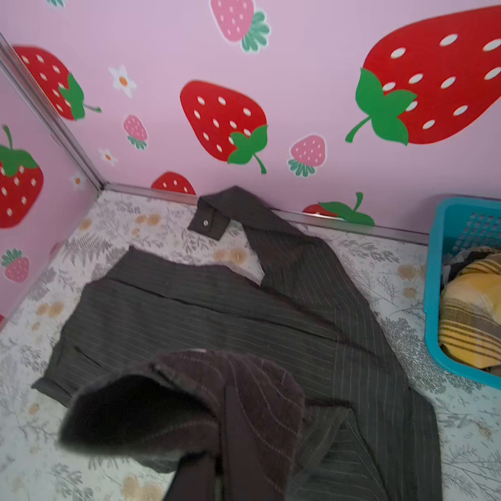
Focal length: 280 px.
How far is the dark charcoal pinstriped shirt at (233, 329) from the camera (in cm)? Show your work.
True span ≈ 64.0 cm
Edges: (105, 276), (434, 413)
Span in pixels = √((434 - 105)² + (413 - 276)²) = 356 px
Distance = focal length × true span / span in pixels = 280 × 64.0 / 356 = 50.3 cm
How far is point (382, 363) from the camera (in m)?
0.42
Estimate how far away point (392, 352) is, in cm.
42.8
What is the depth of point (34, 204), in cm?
75.2
